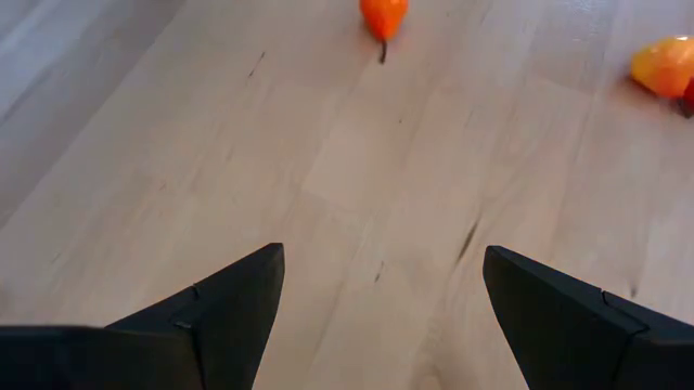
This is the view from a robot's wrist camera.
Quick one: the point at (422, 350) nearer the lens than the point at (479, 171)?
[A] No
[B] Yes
B
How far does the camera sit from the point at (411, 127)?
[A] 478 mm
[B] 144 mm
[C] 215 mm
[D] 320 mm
C
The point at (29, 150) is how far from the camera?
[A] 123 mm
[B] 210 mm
B
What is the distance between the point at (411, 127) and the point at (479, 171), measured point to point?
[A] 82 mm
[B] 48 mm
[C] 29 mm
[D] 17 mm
B
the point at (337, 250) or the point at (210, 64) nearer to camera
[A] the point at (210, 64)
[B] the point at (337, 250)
B
